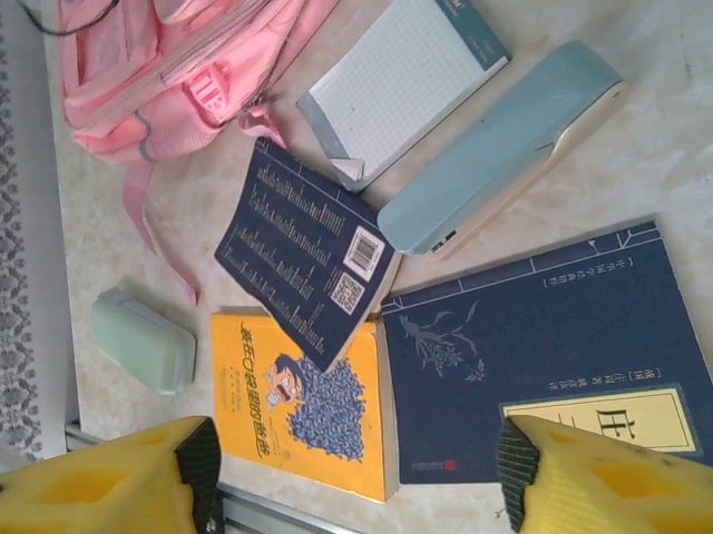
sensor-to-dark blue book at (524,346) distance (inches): 10.6
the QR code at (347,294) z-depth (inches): 13.6
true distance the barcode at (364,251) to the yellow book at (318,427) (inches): 6.3
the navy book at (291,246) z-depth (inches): 15.1
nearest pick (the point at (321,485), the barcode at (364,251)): barcode at (364,251)
